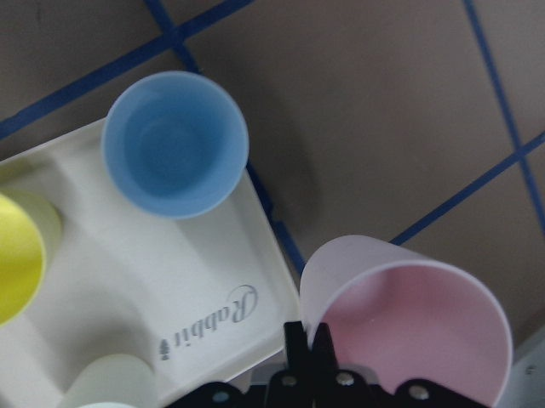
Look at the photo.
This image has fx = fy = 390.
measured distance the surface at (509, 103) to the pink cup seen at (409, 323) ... 32 cm
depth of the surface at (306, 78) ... 33 cm
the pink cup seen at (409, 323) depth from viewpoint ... 20 cm
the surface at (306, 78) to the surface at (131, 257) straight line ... 20 cm
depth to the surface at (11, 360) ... 28 cm
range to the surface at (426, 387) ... 11 cm
